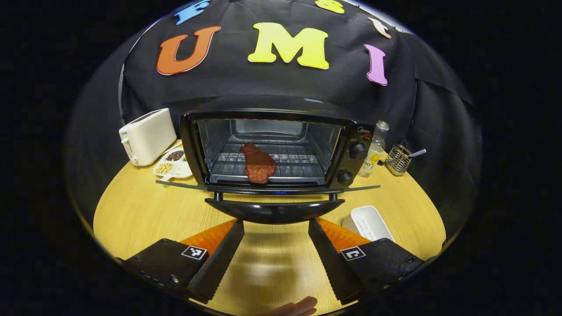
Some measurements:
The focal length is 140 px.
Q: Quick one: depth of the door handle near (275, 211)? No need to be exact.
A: 10 cm
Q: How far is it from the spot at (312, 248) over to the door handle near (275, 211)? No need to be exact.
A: 16 cm
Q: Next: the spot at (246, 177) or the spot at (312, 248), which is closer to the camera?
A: the spot at (312, 248)
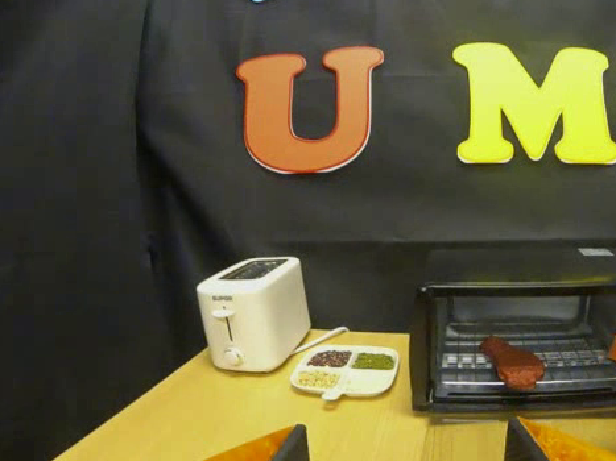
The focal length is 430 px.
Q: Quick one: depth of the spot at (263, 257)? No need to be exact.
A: 86 cm
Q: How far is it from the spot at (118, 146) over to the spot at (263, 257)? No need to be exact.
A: 40 cm
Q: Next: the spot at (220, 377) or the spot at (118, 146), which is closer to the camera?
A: the spot at (220, 377)
